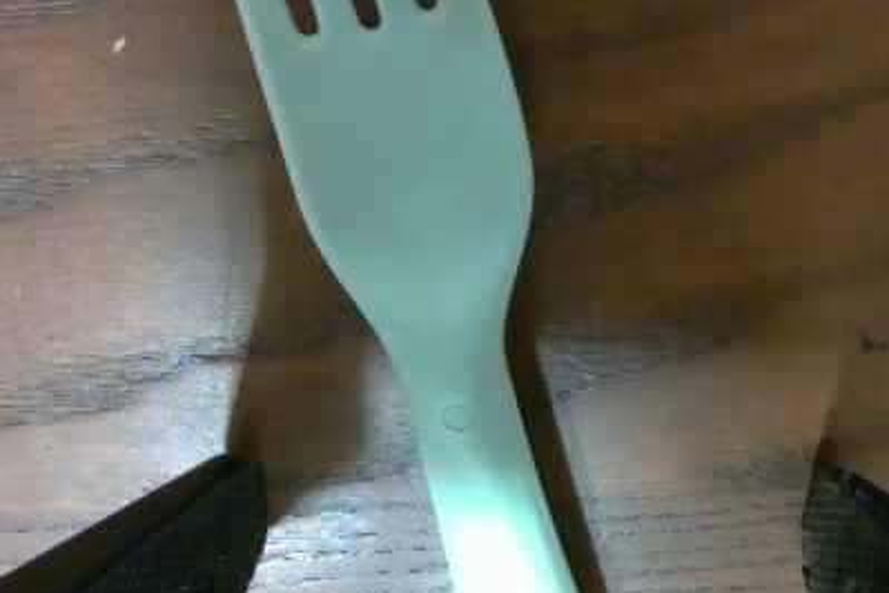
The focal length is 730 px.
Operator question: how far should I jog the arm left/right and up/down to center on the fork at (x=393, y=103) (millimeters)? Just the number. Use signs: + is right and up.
-14, 54
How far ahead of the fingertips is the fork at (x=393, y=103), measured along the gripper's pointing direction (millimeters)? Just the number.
5
